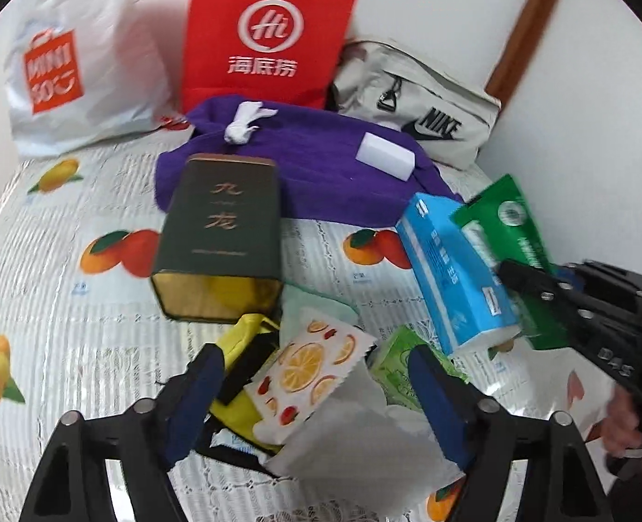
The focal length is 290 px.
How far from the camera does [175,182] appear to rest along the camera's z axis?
21.9 centimetres

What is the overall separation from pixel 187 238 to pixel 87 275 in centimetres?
11.7

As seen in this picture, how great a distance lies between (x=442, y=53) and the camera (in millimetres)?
486

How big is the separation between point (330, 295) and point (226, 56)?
0.348m

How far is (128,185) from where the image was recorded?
9.71 inches

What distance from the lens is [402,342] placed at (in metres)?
0.191

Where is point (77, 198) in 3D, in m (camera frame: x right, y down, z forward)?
(-0.261, -0.071, 0.216)

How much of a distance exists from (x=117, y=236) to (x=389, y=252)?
26.7 centimetres

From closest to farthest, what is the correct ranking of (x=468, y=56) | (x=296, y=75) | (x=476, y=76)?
(x=296, y=75)
(x=468, y=56)
(x=476, y=76)

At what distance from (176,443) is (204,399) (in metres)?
0.024

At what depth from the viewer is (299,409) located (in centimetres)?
12.3

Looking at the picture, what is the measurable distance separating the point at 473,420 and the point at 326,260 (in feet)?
0.671

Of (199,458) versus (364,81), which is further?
(364,81)

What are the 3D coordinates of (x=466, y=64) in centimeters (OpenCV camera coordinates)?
(36.3, -49.6, 51.7)

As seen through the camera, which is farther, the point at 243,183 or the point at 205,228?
the point at 243,183

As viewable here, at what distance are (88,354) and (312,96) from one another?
0.440 metres

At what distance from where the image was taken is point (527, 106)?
51.3cm

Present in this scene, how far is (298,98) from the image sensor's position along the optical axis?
39.2 cm

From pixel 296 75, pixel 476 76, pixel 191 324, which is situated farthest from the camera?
pixel 476 76

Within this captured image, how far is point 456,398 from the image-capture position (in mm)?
73

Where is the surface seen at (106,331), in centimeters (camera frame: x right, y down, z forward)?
(-15.5, 4.9, 15.7)

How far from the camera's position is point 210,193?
18.2cm

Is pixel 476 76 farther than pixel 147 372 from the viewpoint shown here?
Yes
